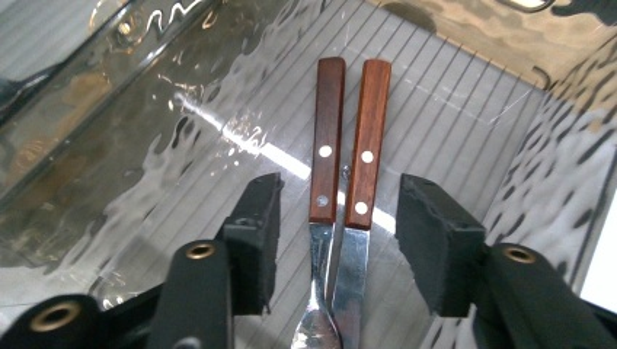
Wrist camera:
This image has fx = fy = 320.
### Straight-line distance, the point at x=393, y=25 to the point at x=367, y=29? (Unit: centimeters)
Straight-line distance, the point at x=393, y=25 to the point at x=367, y=29: 1.8 centimeters.

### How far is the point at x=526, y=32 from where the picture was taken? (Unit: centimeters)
The estimated depth of the point at x=526, y=32 from the camera is 18.1 centimeters.

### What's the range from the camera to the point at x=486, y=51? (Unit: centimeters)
The point at x=486, y=51 is at a depth of 19.8 centimeters.

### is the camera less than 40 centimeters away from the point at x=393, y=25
Yes.

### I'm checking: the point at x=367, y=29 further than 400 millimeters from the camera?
No.

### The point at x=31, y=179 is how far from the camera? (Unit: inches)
Relative to the camera, the point at x=31, y=179 sits at a depth of 3.7 inches.

